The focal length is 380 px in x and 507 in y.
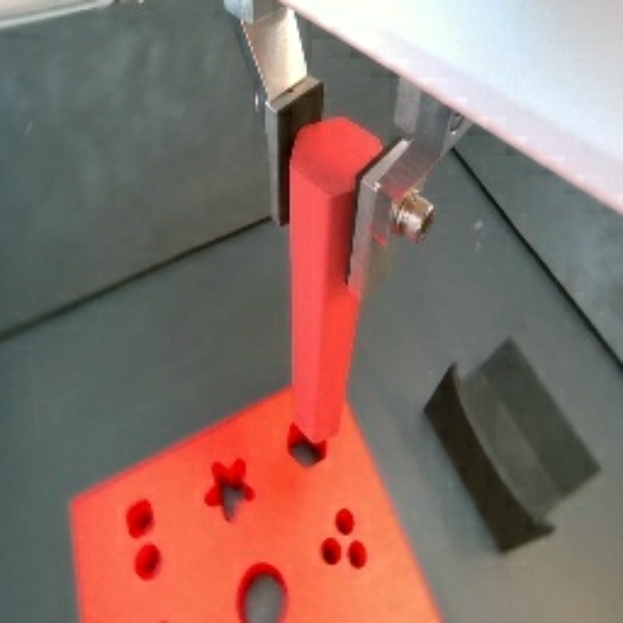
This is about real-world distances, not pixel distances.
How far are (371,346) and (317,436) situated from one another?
18.4 centimetres

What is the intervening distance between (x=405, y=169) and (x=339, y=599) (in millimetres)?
248

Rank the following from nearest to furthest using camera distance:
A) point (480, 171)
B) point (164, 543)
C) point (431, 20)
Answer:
point (431, 20)
point (164, 543)
point (480, 171)

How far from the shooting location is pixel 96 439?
14.24 inches

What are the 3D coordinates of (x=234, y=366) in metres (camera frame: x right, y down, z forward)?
(-0.073, 0.041, 0.402)

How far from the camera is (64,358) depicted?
39.4 cm

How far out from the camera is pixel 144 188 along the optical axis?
423 millimetres

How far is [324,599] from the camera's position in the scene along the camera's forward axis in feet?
0.900

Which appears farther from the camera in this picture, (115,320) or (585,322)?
(585,322)

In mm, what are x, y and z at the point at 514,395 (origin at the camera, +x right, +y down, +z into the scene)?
(215, 62, 386)

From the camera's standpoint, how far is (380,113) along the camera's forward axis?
0.507 metres

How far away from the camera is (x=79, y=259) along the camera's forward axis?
1.347 feet

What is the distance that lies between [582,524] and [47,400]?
52.4 centimetres

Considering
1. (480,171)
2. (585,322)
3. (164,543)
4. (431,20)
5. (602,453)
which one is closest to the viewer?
(431,20)

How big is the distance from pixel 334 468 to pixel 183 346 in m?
0.193

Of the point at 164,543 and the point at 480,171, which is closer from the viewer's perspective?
the point at 164,543

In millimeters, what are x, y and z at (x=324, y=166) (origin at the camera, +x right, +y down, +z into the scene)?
(7, -38, 131)

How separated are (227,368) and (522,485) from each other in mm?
301

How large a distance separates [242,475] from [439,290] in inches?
11.15

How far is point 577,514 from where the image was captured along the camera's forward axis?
358 millimetres

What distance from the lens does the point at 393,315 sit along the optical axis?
441mm

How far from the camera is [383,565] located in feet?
0.938

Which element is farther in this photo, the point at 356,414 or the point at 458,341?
the point at 458,341
